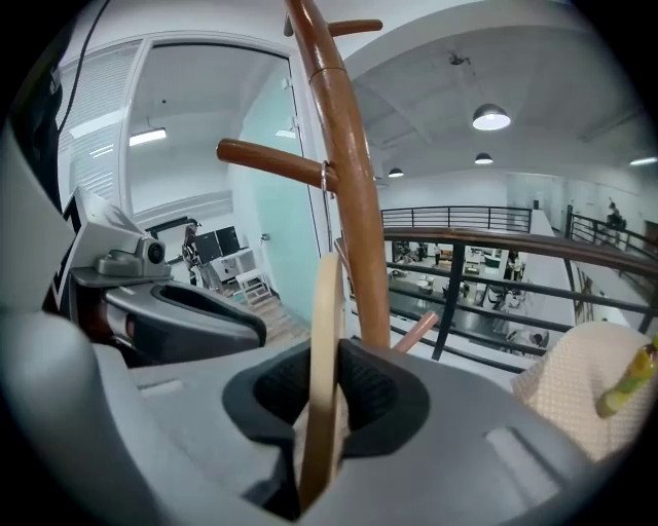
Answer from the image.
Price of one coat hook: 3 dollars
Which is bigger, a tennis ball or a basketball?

A basketball is bigger than a tennis ball.

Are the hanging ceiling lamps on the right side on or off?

On

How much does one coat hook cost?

3 dollars

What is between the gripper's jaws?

A wooden hanger

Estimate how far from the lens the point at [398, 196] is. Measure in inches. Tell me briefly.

It's about 244.0 inches away.

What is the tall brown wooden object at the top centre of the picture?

It is a wooden coat stand with pegs.

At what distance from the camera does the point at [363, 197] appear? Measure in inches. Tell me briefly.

About 4.4 inches.

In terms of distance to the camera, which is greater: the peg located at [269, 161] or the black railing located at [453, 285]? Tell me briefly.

The black railing is the more distant one.

